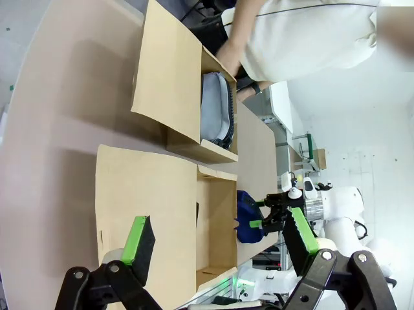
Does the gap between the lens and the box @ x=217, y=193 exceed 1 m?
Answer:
no
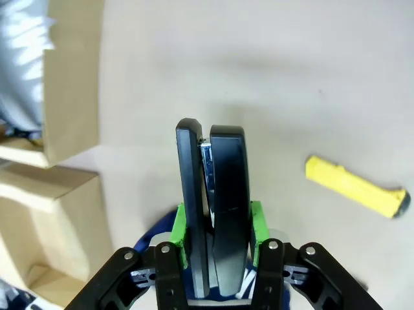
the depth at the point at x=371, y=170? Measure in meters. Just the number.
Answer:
0.21
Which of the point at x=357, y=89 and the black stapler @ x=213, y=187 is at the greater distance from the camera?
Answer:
point at x=357, y=89
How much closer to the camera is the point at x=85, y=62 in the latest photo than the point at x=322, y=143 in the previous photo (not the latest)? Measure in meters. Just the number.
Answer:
3.07
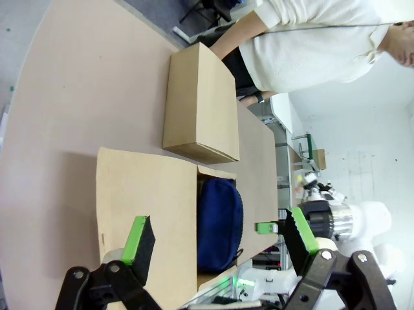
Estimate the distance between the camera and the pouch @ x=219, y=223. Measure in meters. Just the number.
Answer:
0.50
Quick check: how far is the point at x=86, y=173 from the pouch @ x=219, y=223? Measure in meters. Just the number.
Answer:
0.30
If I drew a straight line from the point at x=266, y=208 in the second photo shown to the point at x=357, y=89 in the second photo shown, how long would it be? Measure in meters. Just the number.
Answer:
0.16
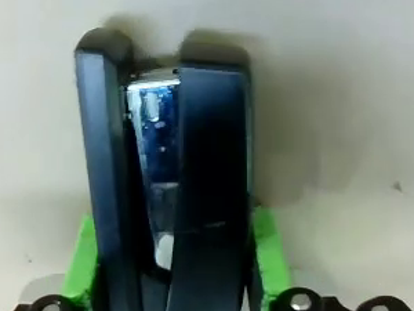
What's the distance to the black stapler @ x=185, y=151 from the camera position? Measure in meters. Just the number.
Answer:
0.12
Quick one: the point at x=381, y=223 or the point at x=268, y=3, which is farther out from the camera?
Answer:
point at x=381, y=223
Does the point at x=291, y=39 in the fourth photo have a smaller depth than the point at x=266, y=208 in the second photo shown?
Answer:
yes
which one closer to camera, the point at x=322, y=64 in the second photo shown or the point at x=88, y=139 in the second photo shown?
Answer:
point at x=322, y=64 in the second photo shown
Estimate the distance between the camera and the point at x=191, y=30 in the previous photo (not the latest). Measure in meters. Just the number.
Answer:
2.06
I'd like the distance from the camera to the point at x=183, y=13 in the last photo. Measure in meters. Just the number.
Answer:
0.14
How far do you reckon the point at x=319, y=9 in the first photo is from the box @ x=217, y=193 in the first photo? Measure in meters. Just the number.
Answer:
0.64
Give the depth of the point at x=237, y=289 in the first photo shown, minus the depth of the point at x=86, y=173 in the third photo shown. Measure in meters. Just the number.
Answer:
0.64
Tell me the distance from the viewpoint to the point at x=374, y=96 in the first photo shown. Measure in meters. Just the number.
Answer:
2.59
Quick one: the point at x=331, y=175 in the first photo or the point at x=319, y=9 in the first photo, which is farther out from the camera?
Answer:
point at x=331, y=175 in the first photo
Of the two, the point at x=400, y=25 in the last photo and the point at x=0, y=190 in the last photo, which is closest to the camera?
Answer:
point at x=400, y=25 in the last photo
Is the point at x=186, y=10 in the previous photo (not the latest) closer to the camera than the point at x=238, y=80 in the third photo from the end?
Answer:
no
